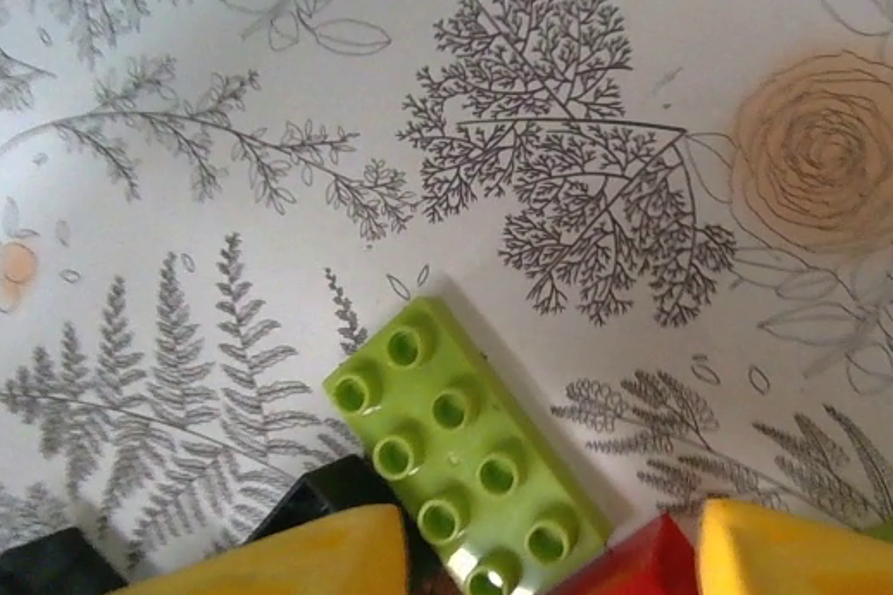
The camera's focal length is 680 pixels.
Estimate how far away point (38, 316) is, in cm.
18.3
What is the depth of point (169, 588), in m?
0.068
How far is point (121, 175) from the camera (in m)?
0.176
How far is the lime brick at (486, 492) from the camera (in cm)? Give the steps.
Actual size ≈ 6.2 cm
Edge pixels: (371, 340), (555, 584)
Size in the image = √((555 - 371)² + (584 - 340)²) = 306 px
Distance = focal length · actual size / size in the image = 680 · 6.2 / 306 = 13.8 cm
